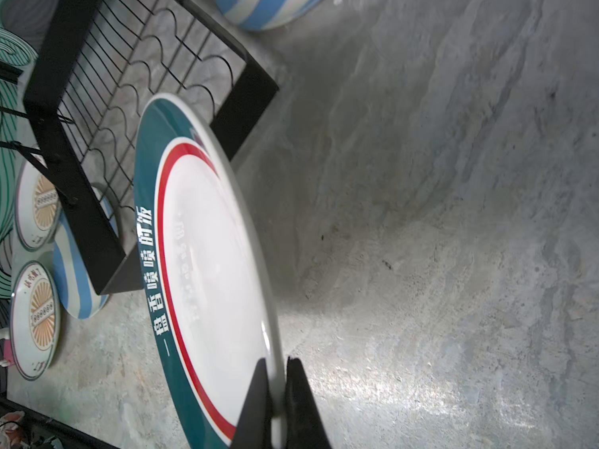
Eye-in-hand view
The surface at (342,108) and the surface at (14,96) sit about 89.7 cm from each other.
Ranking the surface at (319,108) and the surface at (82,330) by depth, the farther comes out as the surface at (82,330).
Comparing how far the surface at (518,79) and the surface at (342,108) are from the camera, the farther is the surface at (342,108).
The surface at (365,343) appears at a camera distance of 23.2 cm.
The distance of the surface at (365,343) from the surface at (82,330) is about 46.0 cm.
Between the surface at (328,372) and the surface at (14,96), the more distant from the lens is the surface at (14,96).
